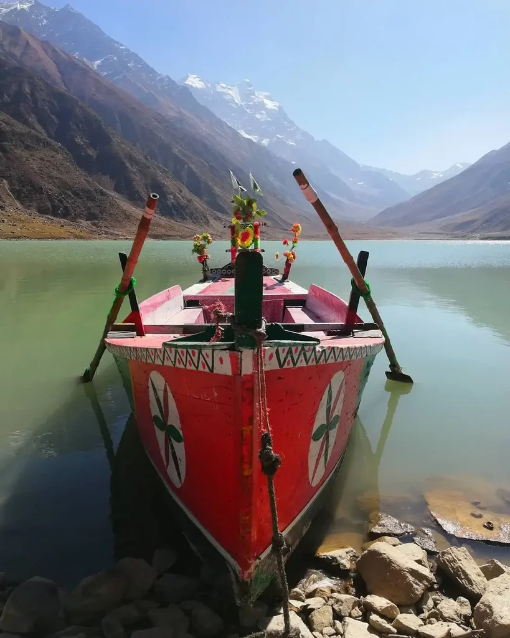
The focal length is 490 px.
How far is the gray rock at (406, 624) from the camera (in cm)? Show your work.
Edge pixels: (392, 624), (424, 624)
Actual size: about 24.6 cm
Size in pixels = 424 - 392 = 32 px
Distance = focal length * actual size / size in pixels = 490 * 24.6 / 32 = 376.7 cm
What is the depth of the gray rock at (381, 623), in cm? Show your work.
Edge pixels: (368, 616), (397, 634)
Actual size: about 26.3 cm
Size in pixels = sqrt((397 - 368)^2 + (634 - 616)^2) = 34 px
Distance = focal length * actual size / size in pixels = 490 * 26.3 / 34 = 379.0 cm
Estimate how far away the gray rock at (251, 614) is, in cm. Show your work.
Edge pixels: (238, 614), (267, 614)
Actual size: about 24.0 cm
Size in pixels = 267 - 238 = 29 px
Distance = focal length * actual size / size in pixels = 490 * 24.0 / 29 = 405.5 cm
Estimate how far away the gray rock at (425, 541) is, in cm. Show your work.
Edge pixels: (415, 530), (440, 550)
Actual size: about 33.0 cm
Size in pixels = sqrt((440 - 415)^2 + (550 - 530)^2) = 32 px
Distance = focal length * actual size / size in pixels = 490 * 33.0 / 32 = 505.3 cm
